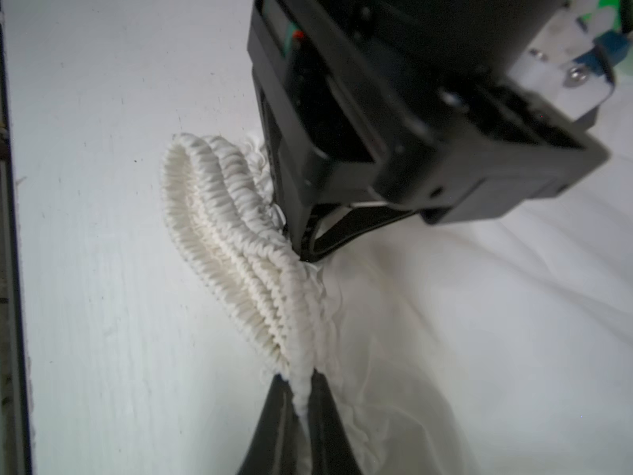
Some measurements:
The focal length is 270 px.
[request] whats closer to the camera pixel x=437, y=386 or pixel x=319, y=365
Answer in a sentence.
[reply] In this photo, of pixel x=437, y=386 and pixel x=319, y=365, the one closer to the camera is pixel x=319, y=365.
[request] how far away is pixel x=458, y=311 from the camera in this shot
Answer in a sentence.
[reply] The distance between the lens and pixel x=458, y=311 is 18.1 cm.
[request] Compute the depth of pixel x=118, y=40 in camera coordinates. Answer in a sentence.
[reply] From the lens, pixel x=118, y=40 is about 15.2 cm away.
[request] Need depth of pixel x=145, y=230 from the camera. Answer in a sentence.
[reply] Pixel x=145, y=230 is at a depth of 13.0 cm.
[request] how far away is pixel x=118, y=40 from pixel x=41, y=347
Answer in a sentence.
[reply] A string stretched from pixel x=41, y=347 to pixel x=118, y=40 would measure 16.5 cm.
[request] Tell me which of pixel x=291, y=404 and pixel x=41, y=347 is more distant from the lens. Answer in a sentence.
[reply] Out of pixel x=291, y=404 and pixel x=41, y=347, the one further from the camera is pixel x=41, y=347.
